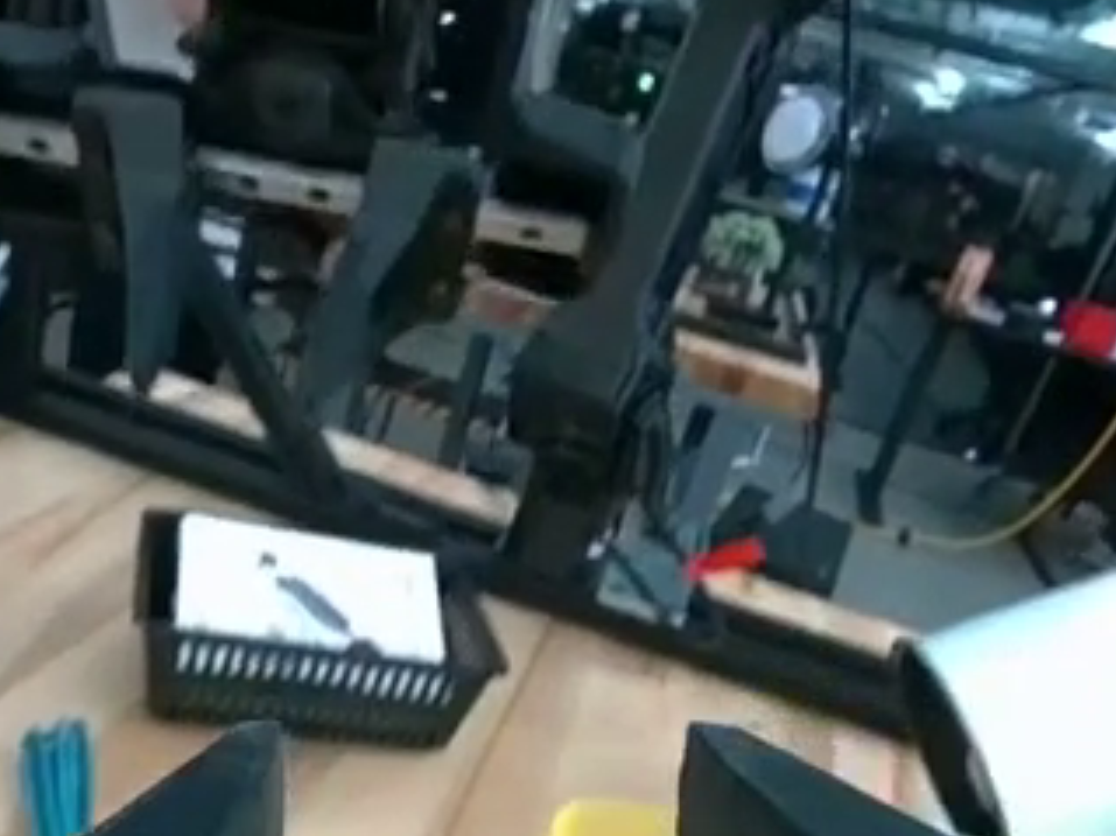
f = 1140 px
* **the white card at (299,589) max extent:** 113 mm
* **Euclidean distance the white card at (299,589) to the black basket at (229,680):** 56 mm
